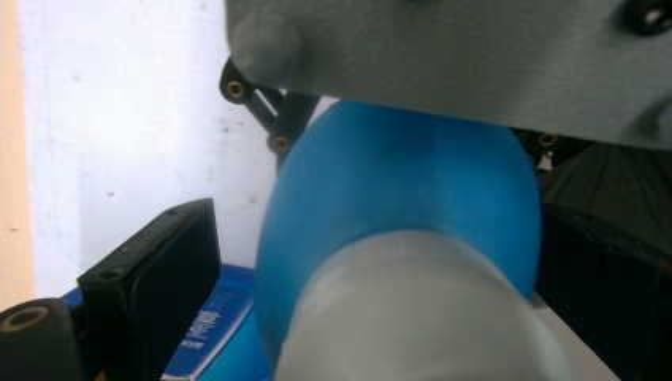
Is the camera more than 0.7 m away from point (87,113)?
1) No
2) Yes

1

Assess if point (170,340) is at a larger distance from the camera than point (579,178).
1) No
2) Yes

1

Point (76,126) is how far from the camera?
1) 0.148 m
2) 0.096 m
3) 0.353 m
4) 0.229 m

3

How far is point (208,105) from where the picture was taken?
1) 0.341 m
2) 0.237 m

1

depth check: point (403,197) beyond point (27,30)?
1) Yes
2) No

2

